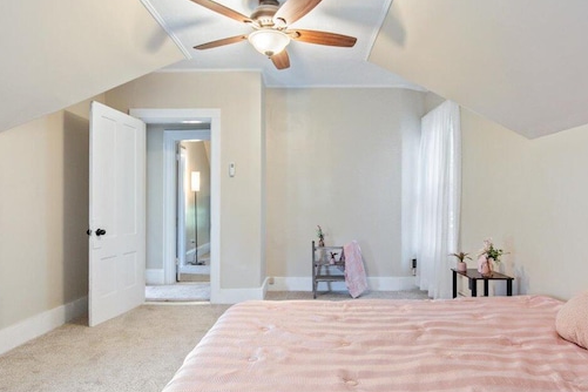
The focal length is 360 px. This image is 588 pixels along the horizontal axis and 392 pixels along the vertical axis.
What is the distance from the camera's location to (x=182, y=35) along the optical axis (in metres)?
3.10

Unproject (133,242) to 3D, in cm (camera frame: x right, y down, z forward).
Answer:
(-173, 50, 386)

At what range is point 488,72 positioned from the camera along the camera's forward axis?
2.20m

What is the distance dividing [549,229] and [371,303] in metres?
1.32

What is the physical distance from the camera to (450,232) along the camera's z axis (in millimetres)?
3704

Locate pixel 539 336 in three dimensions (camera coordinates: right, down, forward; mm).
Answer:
(1088, 623, 1569)

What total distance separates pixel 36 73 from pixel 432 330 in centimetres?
282

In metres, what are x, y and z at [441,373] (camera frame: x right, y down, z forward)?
(0.50, 0.60, 1.20)

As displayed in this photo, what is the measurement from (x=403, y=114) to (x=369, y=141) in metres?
0.55

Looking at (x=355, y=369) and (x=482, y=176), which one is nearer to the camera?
(x=355, y=369)

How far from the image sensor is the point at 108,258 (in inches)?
136

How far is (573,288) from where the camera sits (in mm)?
2128

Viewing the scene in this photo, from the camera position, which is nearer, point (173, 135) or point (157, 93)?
point (157, 93)

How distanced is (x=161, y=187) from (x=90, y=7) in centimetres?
316

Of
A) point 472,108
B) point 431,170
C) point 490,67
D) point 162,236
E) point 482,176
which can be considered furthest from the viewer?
point 162,236

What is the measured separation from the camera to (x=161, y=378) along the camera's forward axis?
230 centimetres

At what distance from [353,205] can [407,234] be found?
778 millimetres

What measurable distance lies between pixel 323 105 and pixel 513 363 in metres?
3.79

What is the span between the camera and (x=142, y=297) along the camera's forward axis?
402 cm

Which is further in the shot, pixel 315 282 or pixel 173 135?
pixel 173 135

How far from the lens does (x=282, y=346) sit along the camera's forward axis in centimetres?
142

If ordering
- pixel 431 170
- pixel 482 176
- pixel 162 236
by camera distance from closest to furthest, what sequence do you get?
pixel 482 176 < pixel 431 170 < pixel 162 236

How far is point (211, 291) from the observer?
401 centimetres
